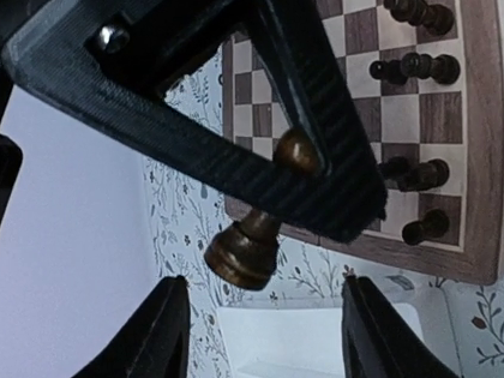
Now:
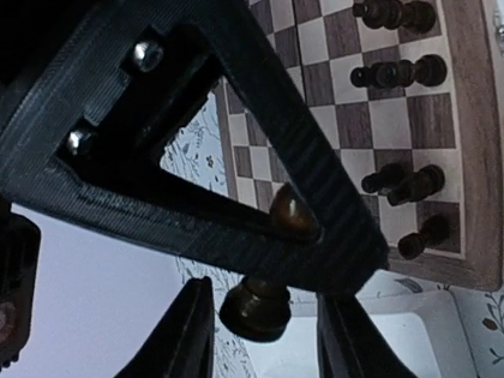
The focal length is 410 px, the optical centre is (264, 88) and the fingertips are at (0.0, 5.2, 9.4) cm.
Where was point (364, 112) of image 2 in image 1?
[375, 106]
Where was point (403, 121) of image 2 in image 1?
[414, 117]
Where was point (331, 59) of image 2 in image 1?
[348, 55]
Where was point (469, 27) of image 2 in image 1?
[484, 32]
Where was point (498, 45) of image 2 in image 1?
out of view
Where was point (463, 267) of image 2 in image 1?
[460, 259]
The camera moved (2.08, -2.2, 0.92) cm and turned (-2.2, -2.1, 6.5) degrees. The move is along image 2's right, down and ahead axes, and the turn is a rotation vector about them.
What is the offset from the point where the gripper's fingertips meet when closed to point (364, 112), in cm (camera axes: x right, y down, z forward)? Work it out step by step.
Match in image 1: (375, 106)
Lens distortion: small
With the camera's turn undone = (375, 106) rotated by (2.2, 2.1, -6.5) degrees = (392, 77)
Disparity in y = 77 - 112 = -35 px
Pixels from centre = 77 - 88 = -11 px
Depth = (focal length * move down - pixels from centre * move ahead) / disparity = (410 * (-2.2) - (-11) * 0.92) / (-35) = (-902 - (-10.12)) / (-35) = -891.88 / (-35) = 25.5 cm
Right of the camera ~ 6.4 cm
Down from the camera ~ 1.5 cm
Offset = (right, down, depth) - fingertips = (6.4, 1.5, 25.5) - (0.0, 5.2, 9.4) = (6.4, -3.7, 16.1) cm
Between the fingers? no
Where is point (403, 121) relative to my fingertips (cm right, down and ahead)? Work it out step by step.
Match in image 1: (414, 117)
Lens distortion: small
With the camera's turn undone = (414, 117) rotated by (2.2, 2.1, -6.5) degrees = (433, 83)
Disparity in y = 83 - 121 = -38 px
Pixels from centre = 83 - 88 = -5 px
Depth = (focal length * move down - pixels from centre * move ahead) / disparity = (410 * (-2.2) - (-5) * 0.92) / (-38) = (-902 - (-4.6)) / (-38) = -897.4 / (-38) = 23.6 cm
Right of the camera ~ 8.4 cm
Down from the camera ~ 2.0 cm
Offset = (right, down, depth) - fingertips = (8.4, 2.0, 23.6) - (0.0, 5.2, 9.4) = (8.4, -3.2, 14.2) cm
Between the fingers? no
